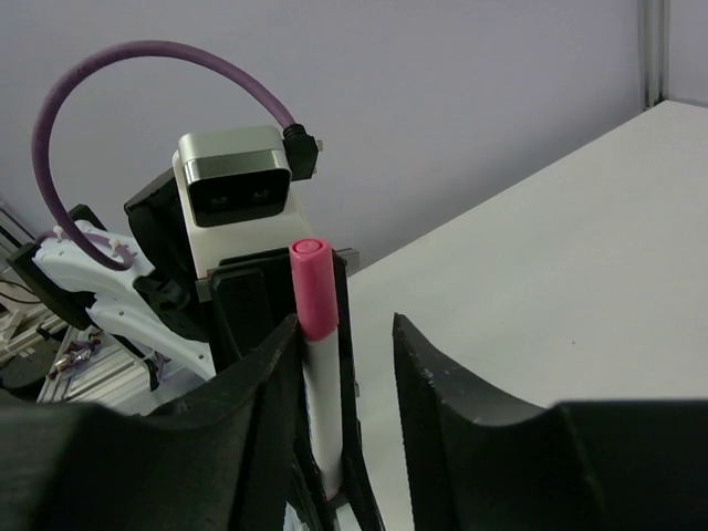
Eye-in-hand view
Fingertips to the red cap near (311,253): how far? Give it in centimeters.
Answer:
Around 3.7 centimetres to the red cap near (311,253).
